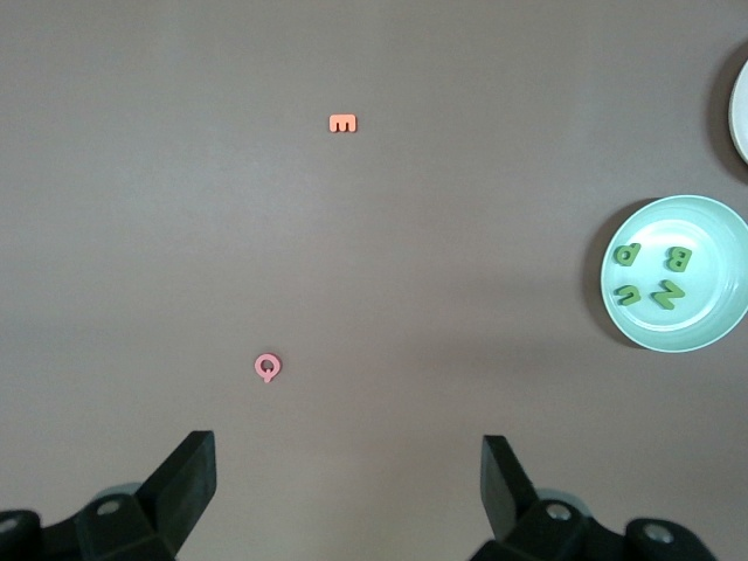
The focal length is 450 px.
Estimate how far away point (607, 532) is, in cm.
10.6
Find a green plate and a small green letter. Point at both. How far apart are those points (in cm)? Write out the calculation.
Green plate: pixel (673, 277), depth ≈ 58.3 cm
Small green letter: pixel (624, 254), depth ≈ 57.4 cm
Offset in the image plane ≈ 7.5 cm
Depth offset = 58.3 − 57.4 = 0.9 cm
Distance = √(offset in the image plane² + depth offset²) = √(7.5² + 0.9²) = 7.6 cm
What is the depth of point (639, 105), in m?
0.563
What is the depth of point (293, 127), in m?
0.567
